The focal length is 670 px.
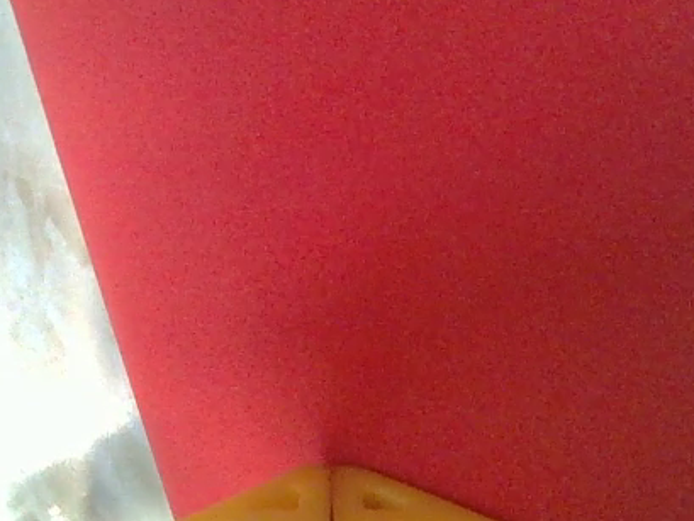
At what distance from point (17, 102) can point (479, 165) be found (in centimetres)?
12.0

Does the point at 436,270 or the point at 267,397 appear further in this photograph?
the point at 267,397

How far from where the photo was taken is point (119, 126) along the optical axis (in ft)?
0.357

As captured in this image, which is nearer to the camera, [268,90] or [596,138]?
[596,138]

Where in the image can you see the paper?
(496, 175)

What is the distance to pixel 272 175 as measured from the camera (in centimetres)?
8.7

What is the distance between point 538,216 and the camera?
0.208 ft

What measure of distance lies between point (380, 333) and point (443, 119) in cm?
2.7

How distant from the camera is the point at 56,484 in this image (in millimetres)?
188

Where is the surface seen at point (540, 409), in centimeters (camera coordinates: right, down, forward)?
(2.0, 1.5, 6.9)

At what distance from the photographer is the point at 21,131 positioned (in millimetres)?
148

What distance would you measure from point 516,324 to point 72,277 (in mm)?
110

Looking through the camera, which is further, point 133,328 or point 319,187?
point 133,328

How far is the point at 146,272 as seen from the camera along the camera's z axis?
0.380 feet

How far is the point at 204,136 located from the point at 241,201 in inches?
0.44

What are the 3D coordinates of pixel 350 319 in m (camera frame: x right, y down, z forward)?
(0.000, 0.007, 0.084)

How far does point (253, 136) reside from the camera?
87 millimetres

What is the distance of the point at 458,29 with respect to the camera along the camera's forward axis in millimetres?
64
